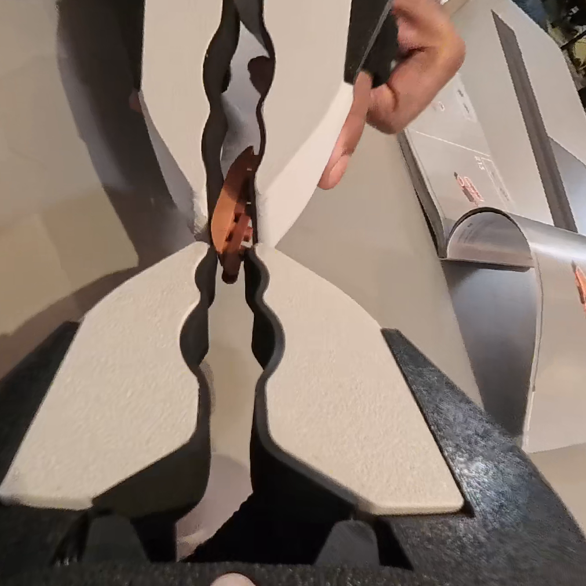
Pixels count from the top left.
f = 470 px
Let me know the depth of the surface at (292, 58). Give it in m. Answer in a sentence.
The range from the camera to the surface at (292, 58) is 0.137m.
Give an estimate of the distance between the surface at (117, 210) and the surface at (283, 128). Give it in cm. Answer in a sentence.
The vector from the surface at (117, 210) to the surface at (283, 128) has a length of 8.3cm.
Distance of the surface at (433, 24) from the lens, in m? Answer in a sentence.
From the viewpoint of this photo, the surface at (433, 24) is 0.182m away.
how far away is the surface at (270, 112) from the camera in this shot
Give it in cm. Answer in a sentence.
In camera coordinates, the surface at (270, 112) has a depth of 13.8cm.
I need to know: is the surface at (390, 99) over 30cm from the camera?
No
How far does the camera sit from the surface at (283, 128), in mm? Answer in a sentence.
The surface at (283, 128) is at a depth of 137mm.
